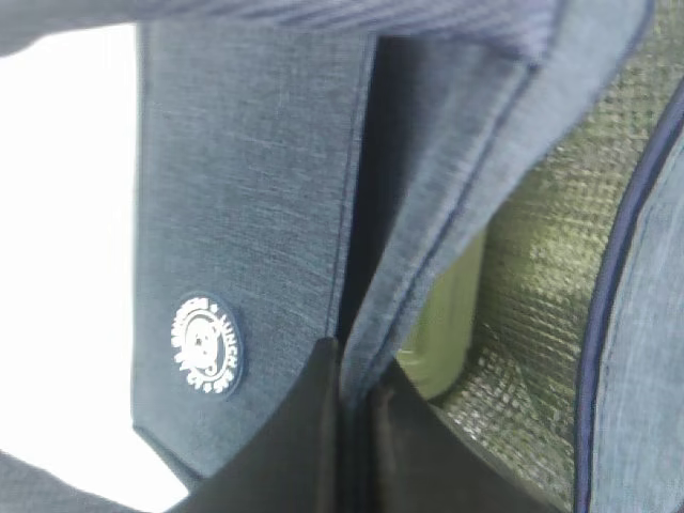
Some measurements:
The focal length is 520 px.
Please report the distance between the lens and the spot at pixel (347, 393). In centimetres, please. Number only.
9.9
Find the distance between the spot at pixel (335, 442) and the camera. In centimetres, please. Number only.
8.2
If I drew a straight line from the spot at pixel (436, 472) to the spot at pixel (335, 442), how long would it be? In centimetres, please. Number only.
1.8
